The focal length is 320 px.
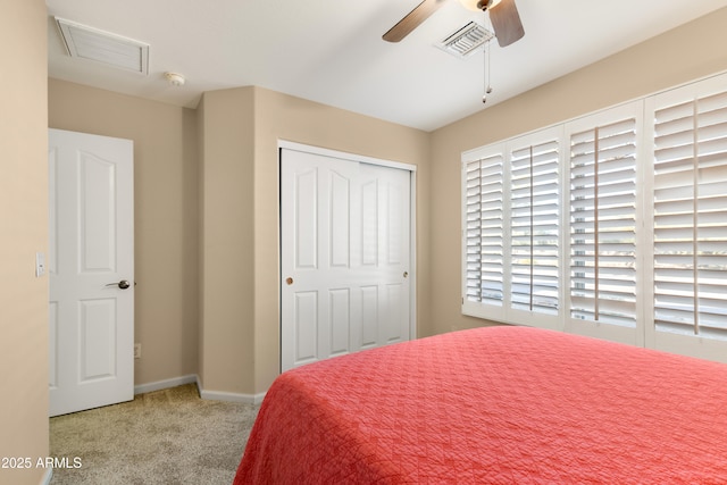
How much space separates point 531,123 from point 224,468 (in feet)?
10.6

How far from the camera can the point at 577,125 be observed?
237 centimetres

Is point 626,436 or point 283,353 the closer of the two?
point 626,436

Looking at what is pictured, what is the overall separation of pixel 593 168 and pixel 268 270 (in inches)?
101

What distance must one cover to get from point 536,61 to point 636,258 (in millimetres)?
1488

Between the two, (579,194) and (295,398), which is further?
(579,194)

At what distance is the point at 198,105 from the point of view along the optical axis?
9.48 feet

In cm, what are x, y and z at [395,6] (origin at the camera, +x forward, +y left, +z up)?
(172, -17, 127)

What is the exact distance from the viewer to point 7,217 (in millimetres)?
1278

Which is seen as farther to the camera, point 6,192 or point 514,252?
point 514,252

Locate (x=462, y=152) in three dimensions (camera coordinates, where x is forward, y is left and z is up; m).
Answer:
(3.25, -1.01, 0.91)

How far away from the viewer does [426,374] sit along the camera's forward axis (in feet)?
3.89

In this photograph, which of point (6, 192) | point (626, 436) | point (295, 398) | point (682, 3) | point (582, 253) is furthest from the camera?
point (582, 253)

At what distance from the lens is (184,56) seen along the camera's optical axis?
86.0 inches

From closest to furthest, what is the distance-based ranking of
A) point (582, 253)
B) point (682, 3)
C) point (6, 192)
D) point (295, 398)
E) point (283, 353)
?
point (295, 398) < point (6, 192) < point (682, 3) < point (582, 253) < point (283, 353)

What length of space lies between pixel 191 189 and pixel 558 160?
3128 mm

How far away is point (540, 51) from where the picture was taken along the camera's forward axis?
214cm

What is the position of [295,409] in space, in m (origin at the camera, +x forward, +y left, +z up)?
(1.04, 0.22, -0.54)

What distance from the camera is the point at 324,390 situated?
1.06m

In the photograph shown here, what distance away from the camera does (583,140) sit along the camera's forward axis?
2.33m

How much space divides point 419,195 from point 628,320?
7.00 feet

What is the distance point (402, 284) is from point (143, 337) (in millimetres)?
2475

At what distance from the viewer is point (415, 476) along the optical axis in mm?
667
